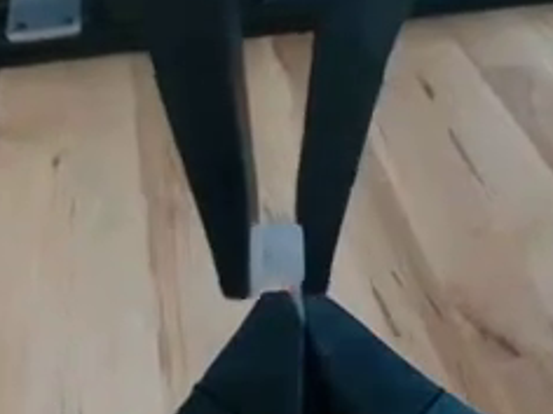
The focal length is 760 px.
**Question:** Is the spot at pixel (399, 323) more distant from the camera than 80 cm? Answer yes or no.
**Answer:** no

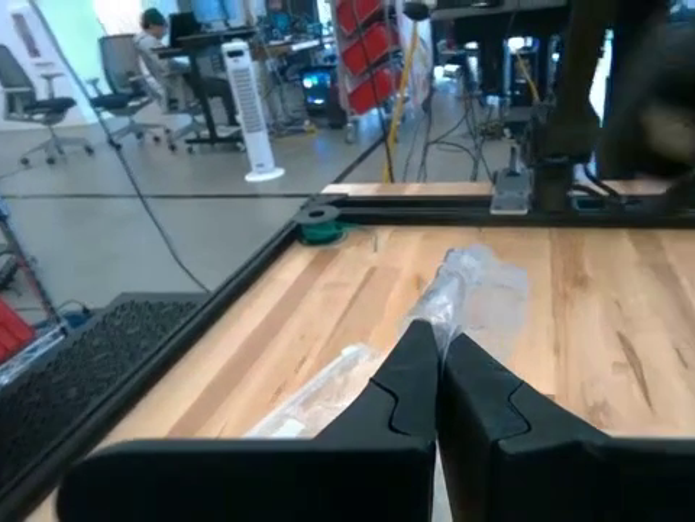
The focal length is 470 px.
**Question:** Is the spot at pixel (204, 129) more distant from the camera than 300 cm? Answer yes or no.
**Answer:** yes

